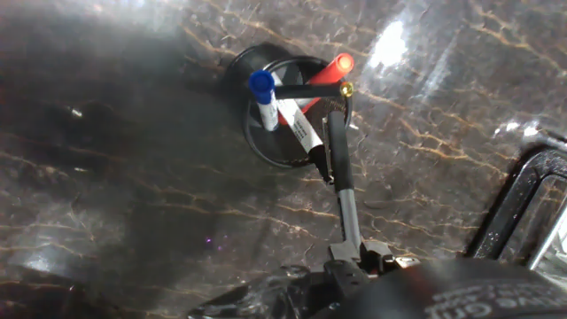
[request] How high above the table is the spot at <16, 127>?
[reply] Approximately 0 millimetres
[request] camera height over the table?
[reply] Approximately 376 millimetres
